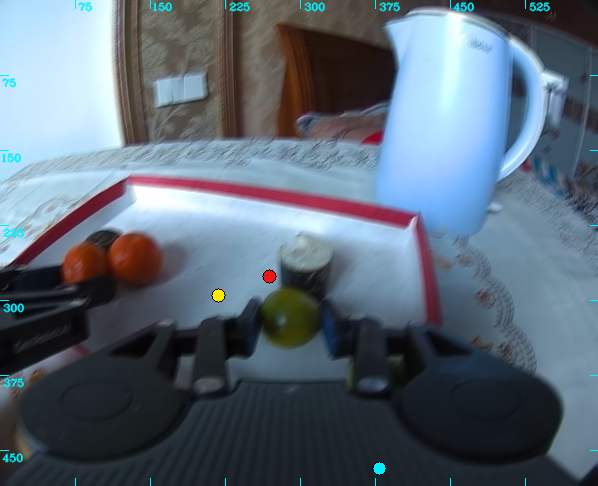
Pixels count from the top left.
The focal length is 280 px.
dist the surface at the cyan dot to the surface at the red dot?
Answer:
approximately 6.9 inches
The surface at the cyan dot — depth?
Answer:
approximately 1.3 inches
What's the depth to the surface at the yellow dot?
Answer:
approximately 7.4 inches
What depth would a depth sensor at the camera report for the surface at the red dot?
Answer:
approximately 8.0 inches
